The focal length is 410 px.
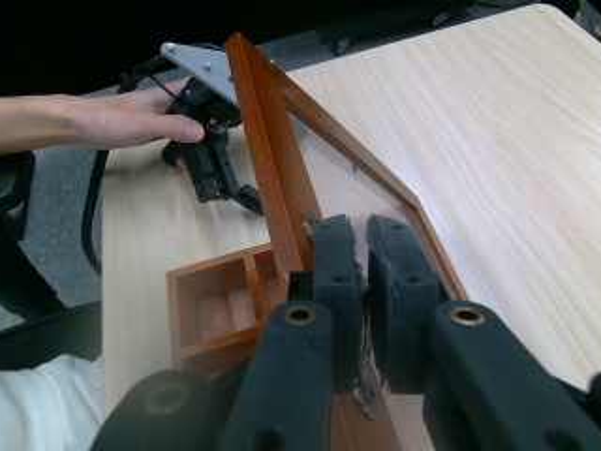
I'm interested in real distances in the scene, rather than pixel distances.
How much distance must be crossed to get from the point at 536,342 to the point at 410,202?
143 millimetres

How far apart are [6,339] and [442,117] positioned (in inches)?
23.06

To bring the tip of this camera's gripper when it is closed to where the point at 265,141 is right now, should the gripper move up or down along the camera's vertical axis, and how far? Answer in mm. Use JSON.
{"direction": "up", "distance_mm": 37}

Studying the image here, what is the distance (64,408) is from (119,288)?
0.421 ft

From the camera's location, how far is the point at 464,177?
1.279 feet

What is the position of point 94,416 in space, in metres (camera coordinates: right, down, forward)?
(-0.189, 0.176, 0.384)

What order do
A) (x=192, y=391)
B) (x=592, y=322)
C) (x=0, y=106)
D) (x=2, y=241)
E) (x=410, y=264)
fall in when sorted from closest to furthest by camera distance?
(x=192, y=391), (x=410, y=264), (x=592, y=322), (x=0, y=106), (x=2, y=241)

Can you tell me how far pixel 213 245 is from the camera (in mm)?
389

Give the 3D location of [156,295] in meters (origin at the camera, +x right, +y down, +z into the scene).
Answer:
(-0.127, 0.063, 0.369)

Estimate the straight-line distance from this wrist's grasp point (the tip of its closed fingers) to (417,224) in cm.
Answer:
22.6

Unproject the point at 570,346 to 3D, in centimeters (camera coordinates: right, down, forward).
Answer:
(20.2, 9.1, 29.4)

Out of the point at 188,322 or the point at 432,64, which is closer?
the point at 188,322

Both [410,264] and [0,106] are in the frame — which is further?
[0,106]

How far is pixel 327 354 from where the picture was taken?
0.206 ft

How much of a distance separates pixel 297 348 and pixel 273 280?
0.911ft

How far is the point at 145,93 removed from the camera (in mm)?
367

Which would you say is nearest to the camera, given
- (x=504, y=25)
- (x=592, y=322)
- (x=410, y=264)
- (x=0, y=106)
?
(x=410, y=264)

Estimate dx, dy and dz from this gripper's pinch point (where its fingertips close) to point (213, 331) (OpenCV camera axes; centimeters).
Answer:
(-8.6, 8.0, 22.6)

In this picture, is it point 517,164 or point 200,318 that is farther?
point 517,164

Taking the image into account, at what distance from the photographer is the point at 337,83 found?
1.605ft

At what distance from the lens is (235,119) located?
1.237 ft

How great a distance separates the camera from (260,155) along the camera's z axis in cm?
14.5

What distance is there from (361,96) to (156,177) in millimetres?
247

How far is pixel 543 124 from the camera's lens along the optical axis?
0.41 m

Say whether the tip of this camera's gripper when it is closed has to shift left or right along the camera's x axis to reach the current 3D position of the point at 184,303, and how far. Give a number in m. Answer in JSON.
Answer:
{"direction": "left", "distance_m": 0.103}

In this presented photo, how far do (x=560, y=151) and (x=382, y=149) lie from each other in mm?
175

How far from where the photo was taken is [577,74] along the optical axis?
1.450 feet
